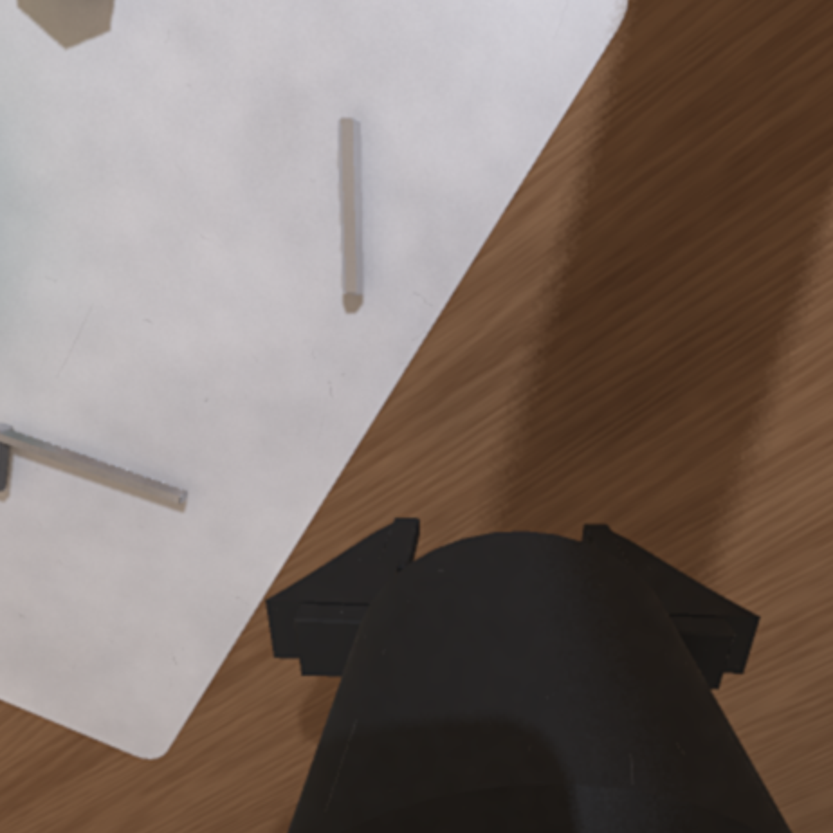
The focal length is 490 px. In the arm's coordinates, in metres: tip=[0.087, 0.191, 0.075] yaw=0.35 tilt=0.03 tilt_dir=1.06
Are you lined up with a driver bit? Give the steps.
Driver bit: pixel (350, 204)
Going straight down, the gripper lands at: (495, 488)
Gap right in the image ≈ -0.052 m
Gap up in the image ≈ 0.099 m
Image right, in the arm's axes = (cos(yaw), sin(yaw)) = (cos(0.35), sin(0.35)) = (0.939, 0.343)
Image up, in the arm's axes = (-sin(yaw), cos(yaw)) = (-0.343, 0.939)
Move = gap right × image right + gap up × image up = -0.052 × (0.939, 0.343) + 0.099 × (-0.343, 0.939) = (-0.083, 0.075) m
Goal = tip + move = (0.087, 0.191) + (-0.083, 0.075) = (0.004, 0.266) m
Length of the move = √((-0.083)² + 0.075²) = 0.112 m
Lined up (within 0.02 m)? 0.112 ≥ 0.02, so no
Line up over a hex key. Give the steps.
Hex key: pixel (65, 457)
Going straight down, the gripper lands at: (495, 488)
Gap right in the image ≈ -0.165 m
Gap up in the image ≈ 0.010 m
Image right, in the arm's axes = (cos(yaw), sin(yaw)) = (cos(0.35), sin(0.35)) = (0.939, 0.343)
Image up, in the arm's axes = (-sin(yaw), cos(yaw)) = (-0.343, 0.939)
Move = gap right × image right + gap up × image up = -0.165 × (0.939, 0.343) + 0.010 × (-0.343, 0.939) = (-0.158, -0.047) m
Goal = tip + move = (0.087, 0.191) + (-0.158, -0.047) = (-0.071, 0.144) m
Length of the move = √((-0.158)² + (-0.047)²) = 0.165 m
Lined up before the move (within 0.02 m)? 0.165 ≥ 0.02, so no
